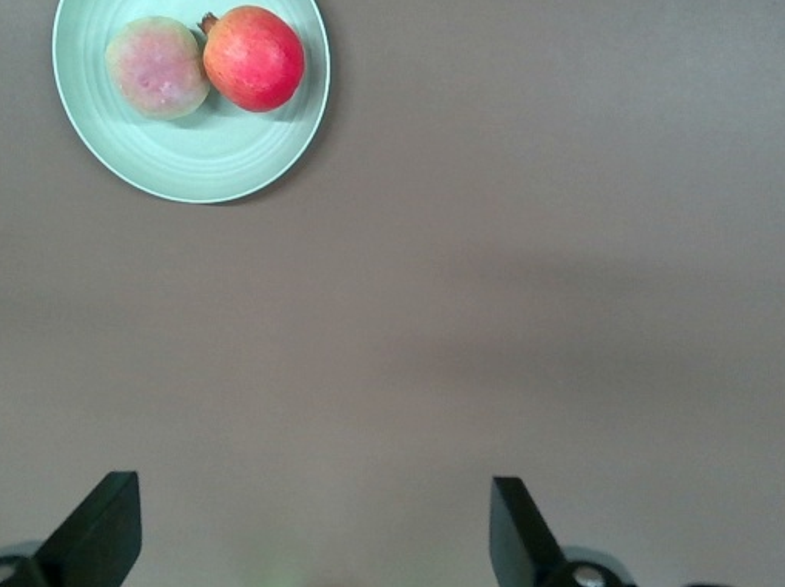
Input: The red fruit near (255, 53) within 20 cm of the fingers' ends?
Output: no
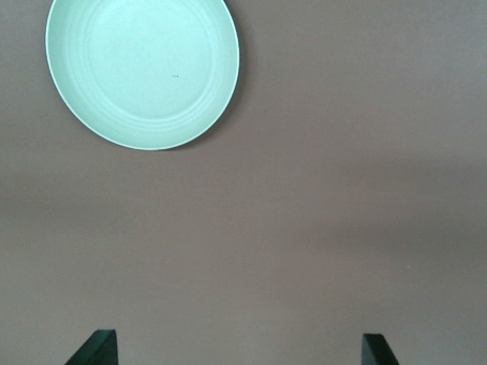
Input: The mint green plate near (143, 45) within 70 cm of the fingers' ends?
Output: yes
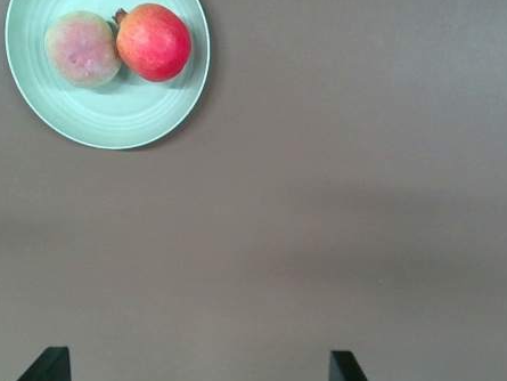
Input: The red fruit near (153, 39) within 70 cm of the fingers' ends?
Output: yes
